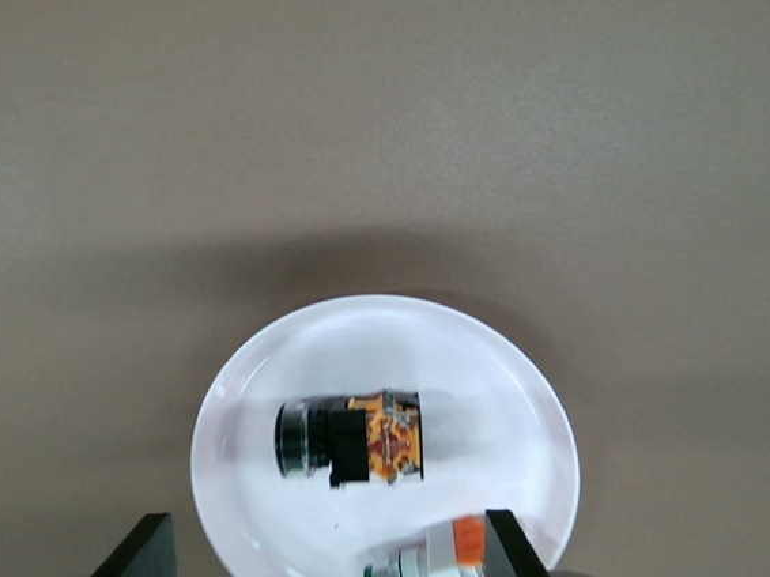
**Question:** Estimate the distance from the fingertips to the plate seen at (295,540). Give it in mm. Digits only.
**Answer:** 129

